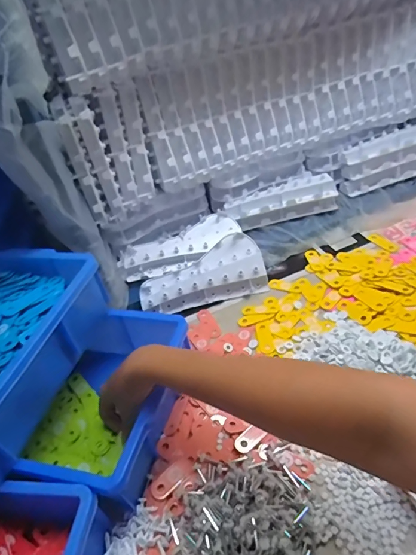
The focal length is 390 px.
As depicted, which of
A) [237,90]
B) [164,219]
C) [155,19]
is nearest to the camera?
[155,19]

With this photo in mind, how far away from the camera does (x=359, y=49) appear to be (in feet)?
2.579

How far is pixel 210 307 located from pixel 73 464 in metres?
0.335

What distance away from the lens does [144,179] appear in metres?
0.729

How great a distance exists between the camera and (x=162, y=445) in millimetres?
509

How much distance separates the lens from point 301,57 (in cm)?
76.4

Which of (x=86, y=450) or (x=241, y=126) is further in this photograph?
(x=241, y=126)

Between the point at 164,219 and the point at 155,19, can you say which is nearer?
the point at 155,19

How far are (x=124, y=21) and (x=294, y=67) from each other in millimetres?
355

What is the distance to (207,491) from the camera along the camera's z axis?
17.64 inches

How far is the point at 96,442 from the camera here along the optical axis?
52.8cm

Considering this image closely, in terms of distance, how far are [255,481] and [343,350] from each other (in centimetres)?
20.5

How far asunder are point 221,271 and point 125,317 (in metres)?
0.191

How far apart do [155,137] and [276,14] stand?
290mm

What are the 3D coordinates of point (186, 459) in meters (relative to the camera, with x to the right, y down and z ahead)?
(-0.027, 0.228, 0.494)

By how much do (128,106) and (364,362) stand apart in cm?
55.9

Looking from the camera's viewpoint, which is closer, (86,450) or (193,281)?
(86,450)

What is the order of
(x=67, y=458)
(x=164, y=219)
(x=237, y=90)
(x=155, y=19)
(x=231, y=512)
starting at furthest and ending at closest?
(x=164, y=219)
(x=237, y=90)
(x=155, y=19)
(x=67, y=458)
(x=231, y=512)

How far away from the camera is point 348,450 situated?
12.18 inches

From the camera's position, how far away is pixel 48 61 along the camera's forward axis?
61.0cm

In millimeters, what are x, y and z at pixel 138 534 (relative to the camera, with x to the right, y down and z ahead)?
(-76, 284, 434)

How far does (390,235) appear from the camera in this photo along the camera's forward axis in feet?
2.588

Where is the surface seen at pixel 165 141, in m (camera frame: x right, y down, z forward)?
(-0.080, -0.253, 0.732)
